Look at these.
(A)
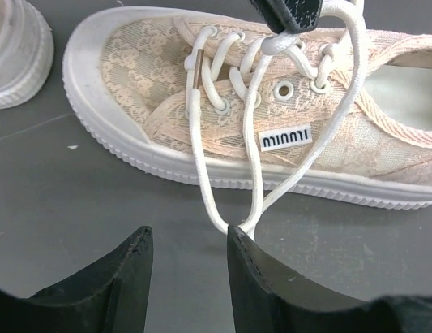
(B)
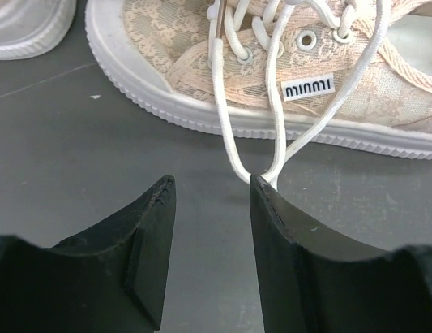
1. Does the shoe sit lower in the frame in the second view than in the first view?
no
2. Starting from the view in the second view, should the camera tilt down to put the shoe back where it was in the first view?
no
